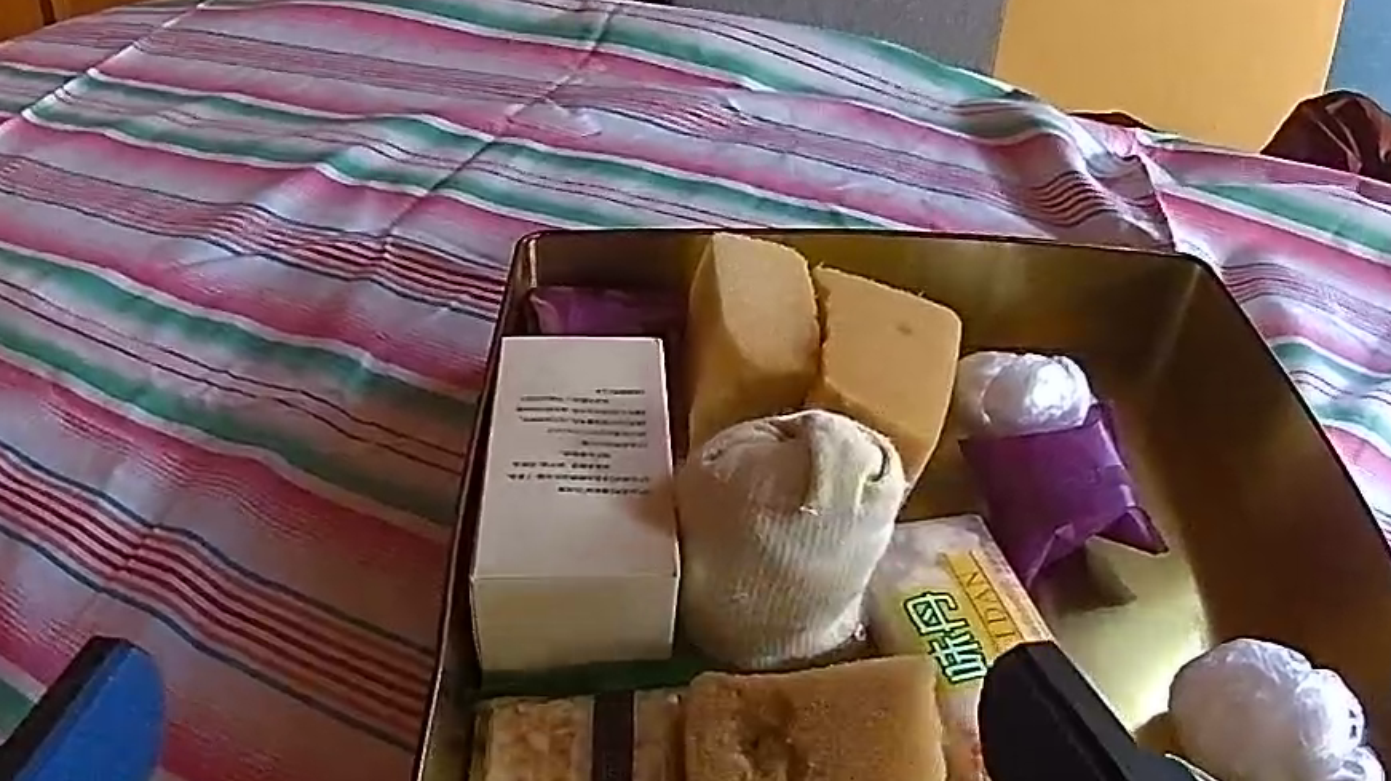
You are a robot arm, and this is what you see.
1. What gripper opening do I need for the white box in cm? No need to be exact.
5 centimetres
